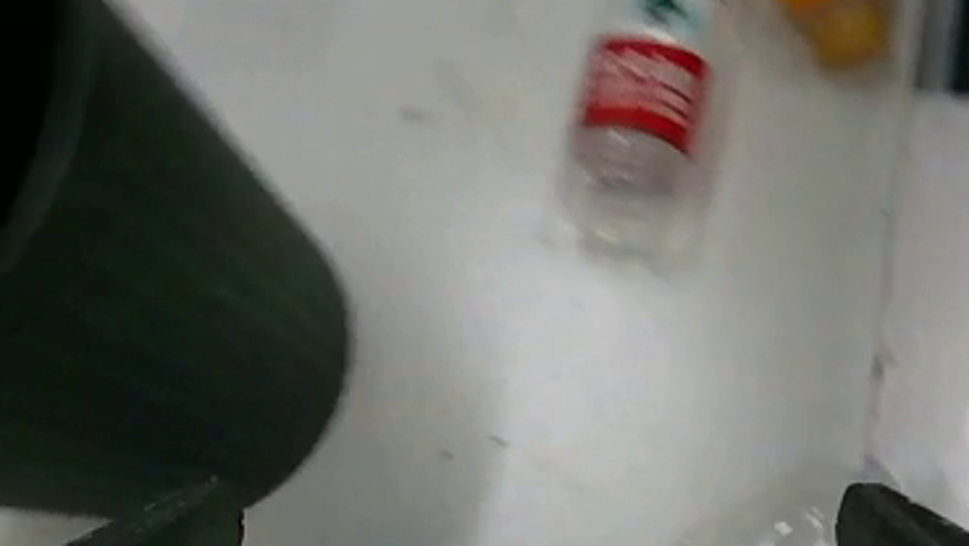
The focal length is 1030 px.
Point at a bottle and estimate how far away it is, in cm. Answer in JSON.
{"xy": [652, 66], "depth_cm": 48.9}
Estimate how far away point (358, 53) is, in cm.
58.9
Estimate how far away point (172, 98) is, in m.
0.36
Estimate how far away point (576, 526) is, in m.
0.50
